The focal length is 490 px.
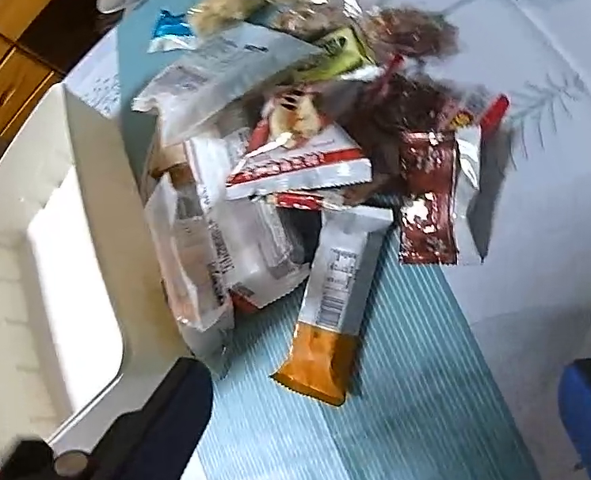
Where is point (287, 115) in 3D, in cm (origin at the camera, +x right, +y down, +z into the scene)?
(-0.7, -8.0, 30.9)

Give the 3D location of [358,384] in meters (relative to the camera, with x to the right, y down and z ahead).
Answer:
(0.040, 0.097, 0.315)

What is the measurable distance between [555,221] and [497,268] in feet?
0.157

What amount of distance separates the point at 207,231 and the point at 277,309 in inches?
3.09

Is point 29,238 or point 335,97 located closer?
point 335,97

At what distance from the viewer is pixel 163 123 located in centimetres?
34.9

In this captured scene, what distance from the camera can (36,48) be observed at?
126.6 cm

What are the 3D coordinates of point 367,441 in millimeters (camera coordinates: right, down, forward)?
(44, 134, 302)

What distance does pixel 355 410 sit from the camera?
311 millimetres

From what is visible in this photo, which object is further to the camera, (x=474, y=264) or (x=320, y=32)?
(x=320, y=32)

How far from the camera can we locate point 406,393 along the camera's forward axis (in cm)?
29.6

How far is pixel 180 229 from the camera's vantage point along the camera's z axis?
312 mm

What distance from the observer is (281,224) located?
331 millimetres

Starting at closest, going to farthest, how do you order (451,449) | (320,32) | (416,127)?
(451,449) → (416,127) → (320,32)

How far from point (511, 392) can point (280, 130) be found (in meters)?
0.218

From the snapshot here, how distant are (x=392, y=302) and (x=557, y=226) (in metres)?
0.119

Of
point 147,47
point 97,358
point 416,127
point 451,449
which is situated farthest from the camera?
point 147,47

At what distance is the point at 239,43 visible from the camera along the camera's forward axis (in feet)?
1.306

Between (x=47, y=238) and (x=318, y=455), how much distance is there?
0.428 m

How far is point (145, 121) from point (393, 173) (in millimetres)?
305

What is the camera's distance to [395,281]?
1.045 ft

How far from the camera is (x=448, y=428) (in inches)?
10.93

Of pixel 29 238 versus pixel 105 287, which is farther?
pixel 29 238
